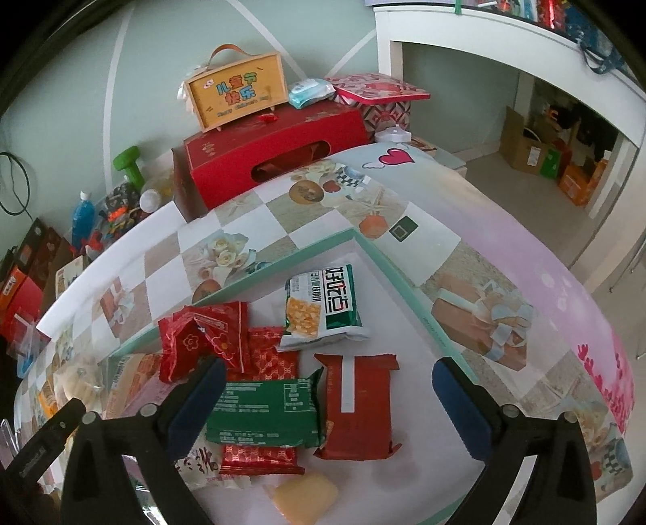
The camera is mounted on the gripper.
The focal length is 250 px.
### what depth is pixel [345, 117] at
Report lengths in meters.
0.391 meters

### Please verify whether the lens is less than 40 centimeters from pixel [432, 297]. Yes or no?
yes

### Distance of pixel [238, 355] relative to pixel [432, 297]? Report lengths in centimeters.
16.1 centimeters

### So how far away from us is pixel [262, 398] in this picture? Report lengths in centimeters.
13.9 centimeters

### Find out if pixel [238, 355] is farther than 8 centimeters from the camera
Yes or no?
yes

